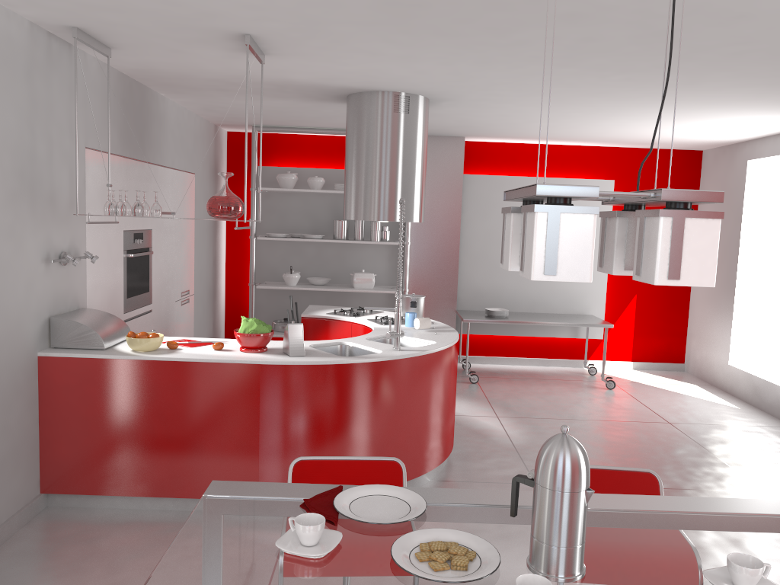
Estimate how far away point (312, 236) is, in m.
7.12
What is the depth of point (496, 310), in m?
7.22
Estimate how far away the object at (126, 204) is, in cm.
386.8
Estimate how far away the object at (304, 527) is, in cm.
136.9
